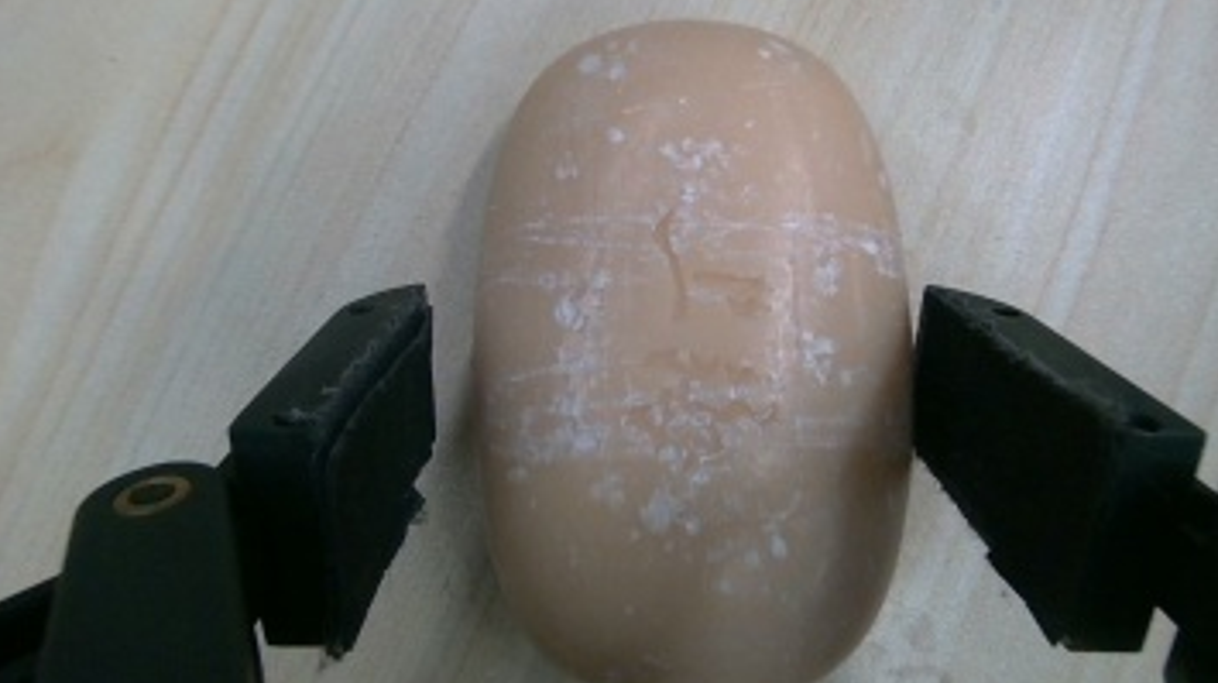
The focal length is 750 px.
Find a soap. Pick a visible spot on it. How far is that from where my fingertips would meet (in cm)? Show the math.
Where the fingertips would meet: at (671, 338), depth: about 11.4 cm
Soap: at (691, 365), depth: about 9.0 cm
Ahead = object depth - fingertip depth = 9.0 - 11.4 = -2.4 cm
Right of the fingertips: about 0.0 cm
Down from the fingertips: about 0.2 cm
Distance = sqrt(ahead^2 + right^2 + down^2) = sqrt((-2.4)^2 + 0.0^2 + 0.2^2) = 2.4 cm
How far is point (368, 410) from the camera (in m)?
0.074
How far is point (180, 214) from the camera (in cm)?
12.1
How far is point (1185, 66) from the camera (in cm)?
12.4
